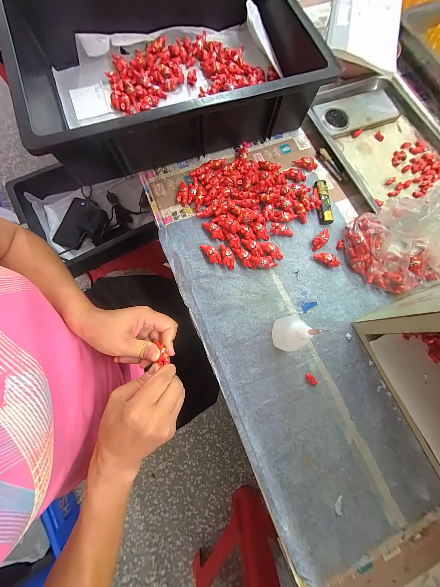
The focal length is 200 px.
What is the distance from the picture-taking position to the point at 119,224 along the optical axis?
595 millimetres

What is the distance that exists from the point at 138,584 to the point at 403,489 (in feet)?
3.743

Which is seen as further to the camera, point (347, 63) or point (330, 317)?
point (347, 63)

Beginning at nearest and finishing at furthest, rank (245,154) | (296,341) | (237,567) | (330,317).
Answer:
(296,341) < (330,317) < (245,154) < (237,567)

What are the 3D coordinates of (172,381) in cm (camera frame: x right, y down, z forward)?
(-5.7, 10.5, 23.4)

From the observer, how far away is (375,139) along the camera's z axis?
377mm

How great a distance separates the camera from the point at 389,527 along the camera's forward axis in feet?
0.800

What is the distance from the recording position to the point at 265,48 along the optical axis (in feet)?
1.210

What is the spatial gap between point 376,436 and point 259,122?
0.524 meters

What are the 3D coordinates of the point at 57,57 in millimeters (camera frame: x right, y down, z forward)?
(-302, -438, 365)

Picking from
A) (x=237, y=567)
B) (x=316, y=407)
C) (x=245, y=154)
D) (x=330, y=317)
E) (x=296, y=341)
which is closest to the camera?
(x=296, y=341)

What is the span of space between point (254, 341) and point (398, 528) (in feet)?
0.933

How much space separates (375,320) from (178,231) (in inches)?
12.30

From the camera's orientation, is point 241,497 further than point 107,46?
Yes

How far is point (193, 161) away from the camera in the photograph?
0.355 m

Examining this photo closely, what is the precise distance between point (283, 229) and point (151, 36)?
0.451 m

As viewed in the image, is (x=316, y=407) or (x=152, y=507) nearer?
(x=316, y=407)

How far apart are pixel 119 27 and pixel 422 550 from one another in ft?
2.984

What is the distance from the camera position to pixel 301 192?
334 millimetres

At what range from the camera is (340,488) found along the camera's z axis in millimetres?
251

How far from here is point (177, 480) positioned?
841mm

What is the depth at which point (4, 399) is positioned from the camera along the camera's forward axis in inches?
6.56

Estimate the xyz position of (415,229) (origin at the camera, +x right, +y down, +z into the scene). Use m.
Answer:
(0.269, -0.088, 0.270)
